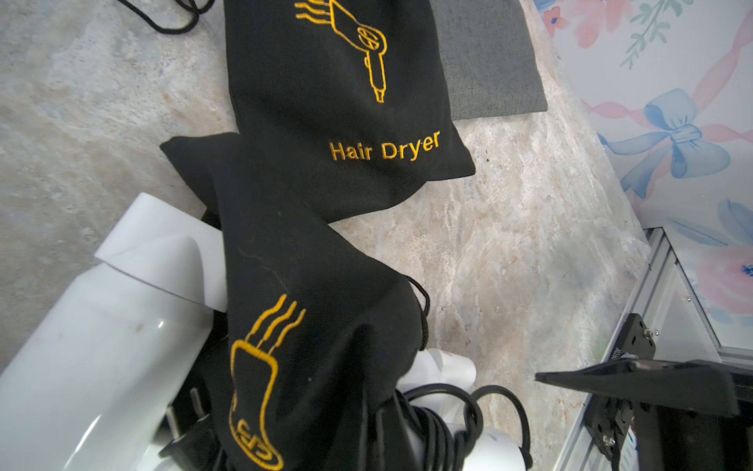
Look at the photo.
Prompt: How much left-right adjustment before the fingers are lined up with the grey pouch at (489,61)? [inches]
Response: Right by 5.7 in.

Prompt: How far ahead, along the approach direction, is the grey pouch at (489,61) from the gripper fingers? [inches]
Response: ~12.5 in.

